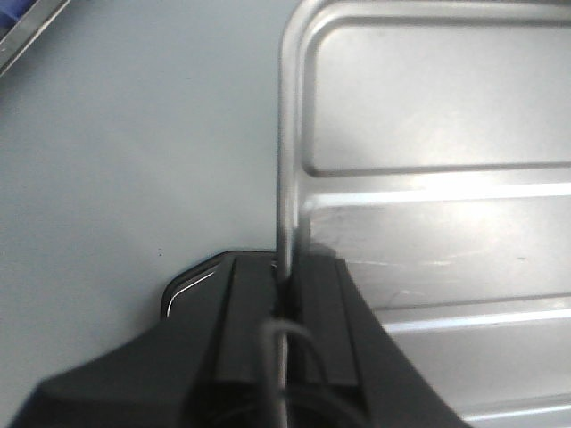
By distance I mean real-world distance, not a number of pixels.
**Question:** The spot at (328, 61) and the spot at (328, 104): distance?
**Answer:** ~1.1 cm

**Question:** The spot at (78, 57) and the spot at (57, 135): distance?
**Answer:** ~16.2 cm

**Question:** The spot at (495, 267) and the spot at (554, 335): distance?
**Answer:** ~3.4 cm

